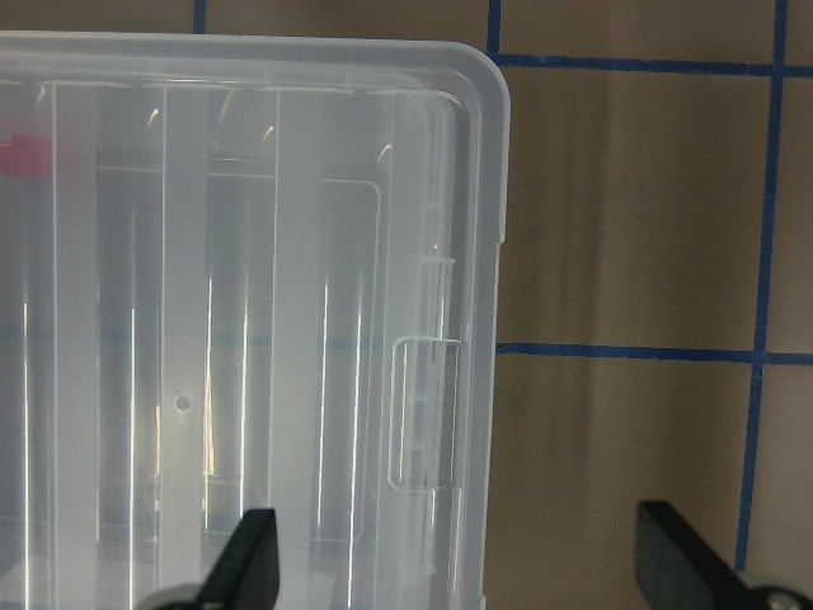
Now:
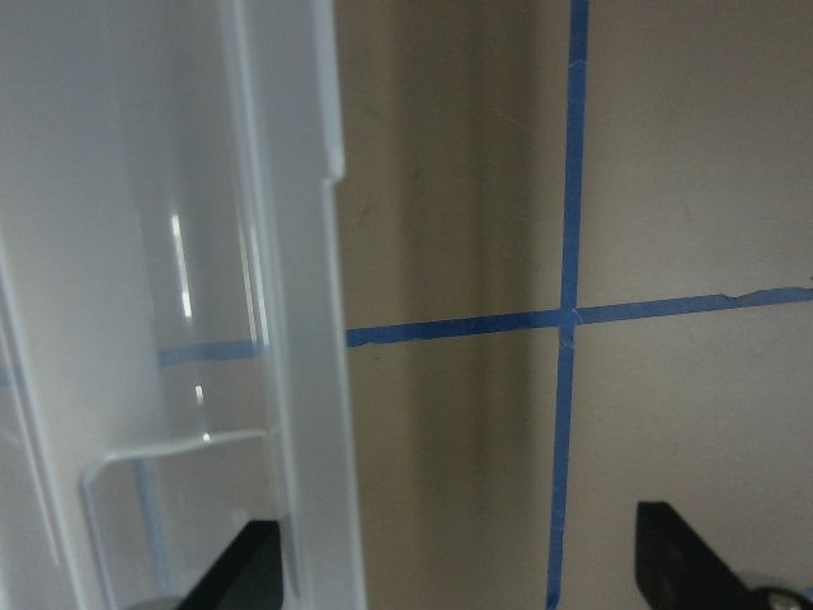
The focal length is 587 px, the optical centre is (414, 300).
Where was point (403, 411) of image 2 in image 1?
[640, 407]
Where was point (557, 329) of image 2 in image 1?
[750, 365]
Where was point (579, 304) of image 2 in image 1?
[768, 349]
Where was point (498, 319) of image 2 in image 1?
[709, 353]
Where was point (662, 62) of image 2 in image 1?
out of view
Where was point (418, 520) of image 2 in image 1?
[642, 489]
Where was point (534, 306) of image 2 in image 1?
[734, 347]
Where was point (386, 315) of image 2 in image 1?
[636, 341]
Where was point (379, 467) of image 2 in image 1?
[620, 444]
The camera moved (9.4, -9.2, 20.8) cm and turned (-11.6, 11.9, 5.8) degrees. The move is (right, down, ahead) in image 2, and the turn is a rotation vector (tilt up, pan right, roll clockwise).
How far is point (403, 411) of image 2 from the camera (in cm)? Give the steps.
Same point in image 1: (640, 407)
Lens distortion: small
With the camera's turn undone = (640, 407) rotated by (11.6, -11.9, -5.8) degrees = (510, 268)
Parallax in y = 268 − 411 = -143 px
Pixels from centre = 268 − 300 = -32 px
Depth = (focal length × move down − pixels from centre × move ahead) / parallax = (587 × (-9.2) − (-32) × 20.8) / (-143) = (-5400.4 − (-665.6)) / (-143) = -4734.8 / (-143) = 33.1 cm
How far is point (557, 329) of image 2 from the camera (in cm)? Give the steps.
Same point in image 1: (750, 365)
Lens distortion: small
With the camera's turn undone = (750, 365) rotated by (11.6, -11.9, -5.8) degrees = (603, 219)
Parallax in y = 219 − 329 = -110 px
Pixels from centre = 219 − 300 = -81 px
Depth = (focal length × move down − pixels from centre × move ahead) / parallax = (587 × (-9.2) − (-81) × 20.8) / (-110) = (-5400.4 − (-1684.8)) / (-110) = -3715.6 / (-110) = 33.8 cm
